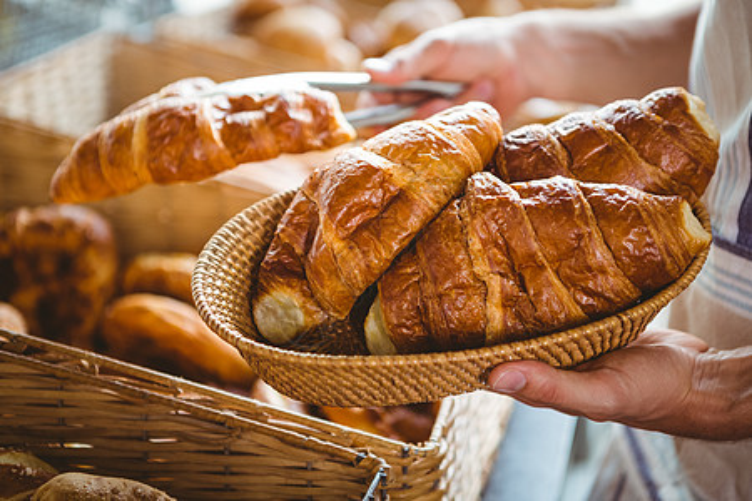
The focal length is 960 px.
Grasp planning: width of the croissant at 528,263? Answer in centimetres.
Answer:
~8.5cm
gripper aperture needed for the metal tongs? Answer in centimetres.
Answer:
~3.5cm
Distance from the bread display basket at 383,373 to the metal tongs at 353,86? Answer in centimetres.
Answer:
~24.4cm
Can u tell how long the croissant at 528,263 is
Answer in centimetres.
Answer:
~16.9cm
